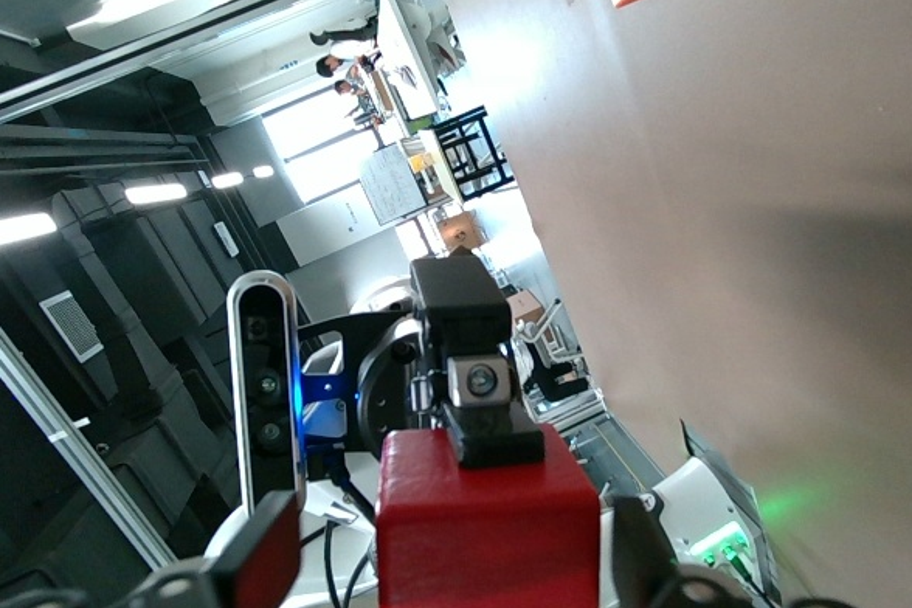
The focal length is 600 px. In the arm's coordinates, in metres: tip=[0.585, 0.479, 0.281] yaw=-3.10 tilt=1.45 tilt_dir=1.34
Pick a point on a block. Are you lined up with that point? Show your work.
Block: pixel (486, 566)
Where the gripper would land if it went straight down: right of the picture
Gap right in the picture ≈ 0.009 m (measured parallel to the ground, though from here the point appears left of the landing spot)
Gap up in the picture ≈ 0.025 m
Picture right, in the arm's axes = (cos(yaw), sin(yaw)) = (cos(-3.10), sin(-3.10)) = (-0.999, -0.042)
Picture up, in the arm's axes = (-sin(yaw), cos(yaw)) = (0.042, -0.999)
Move = gap right * picture right + gap up * picture up = 0.009 * (-0.999, -0.042) + 0.025 * (0.042, -0.999) = (-0.008, -0.025) m
New position = tip + move = (0.585, 0.479) + (-0.008, -0.025) = (0.577, 0.454) m
Length of the move = sqrt((-0.008)^2 + (-0.025)^2) = 0.026 m
Lined up (within 0.02 m)? 0.026 >= 0.02, so no
